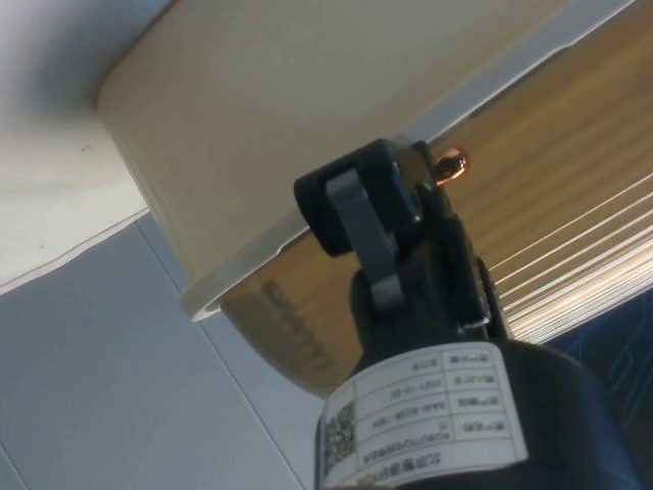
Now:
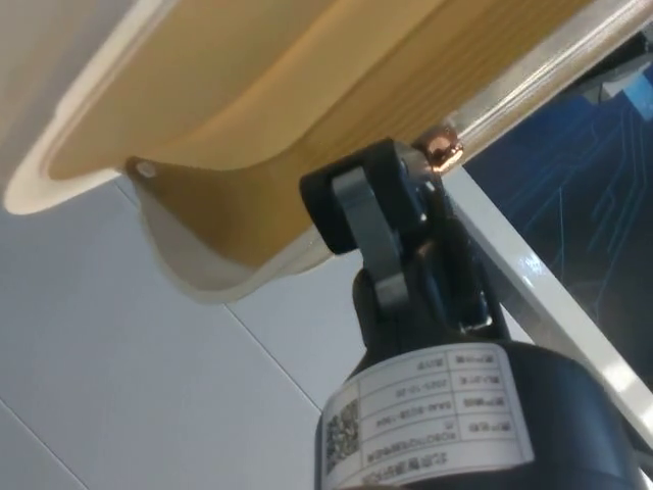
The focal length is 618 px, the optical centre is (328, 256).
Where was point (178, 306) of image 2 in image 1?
[209, 407]
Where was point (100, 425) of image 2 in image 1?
out of view
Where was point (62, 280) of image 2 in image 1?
[104, 365]
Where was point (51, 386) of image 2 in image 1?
[72, 471]
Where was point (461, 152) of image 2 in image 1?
moved
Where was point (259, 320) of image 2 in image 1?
[286, 432]
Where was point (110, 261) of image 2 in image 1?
[153, 353]
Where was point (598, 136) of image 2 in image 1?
hidden
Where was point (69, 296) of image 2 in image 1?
[108, 382]
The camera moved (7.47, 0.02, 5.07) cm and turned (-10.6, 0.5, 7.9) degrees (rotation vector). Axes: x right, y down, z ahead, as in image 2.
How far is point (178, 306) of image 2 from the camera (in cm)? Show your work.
Same point in image 1: (209, 407)
Lens distortion: small
Without the rotation = (209, 407) rotated by (10.6, -0.5, -7.9) degrees = (221, 305)
Shift in x = 221 − 178 = 43 px
Pixels from centre = 221 − 328 = -107 px
Depth = (focal length × move right − pixels from centre × move ahead) / shift = (618 × 7.47 − (-107) × 5.07) / 43 = (4616.46 − (-542.49)) / 43 = 5158.95 / 43 = 120.0 cm
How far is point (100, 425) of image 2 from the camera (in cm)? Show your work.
Same point in image 1: out of view, so can't triangulate
Depth by eye ≈ 119.5 cm
